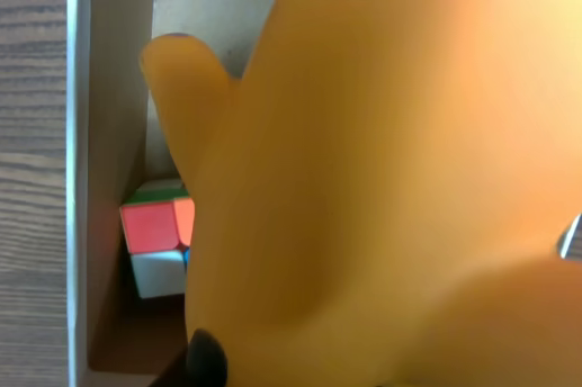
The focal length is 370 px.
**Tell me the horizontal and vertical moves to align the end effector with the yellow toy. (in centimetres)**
Right: 2.4 centimetres / up: 5.4 centimetres

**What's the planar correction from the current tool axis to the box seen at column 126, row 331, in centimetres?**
Left: 7.3 centimetres / down: 5.9 centimetres

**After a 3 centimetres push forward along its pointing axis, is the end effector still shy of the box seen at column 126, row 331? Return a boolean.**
True

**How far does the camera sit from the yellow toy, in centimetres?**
6.3 centimetres

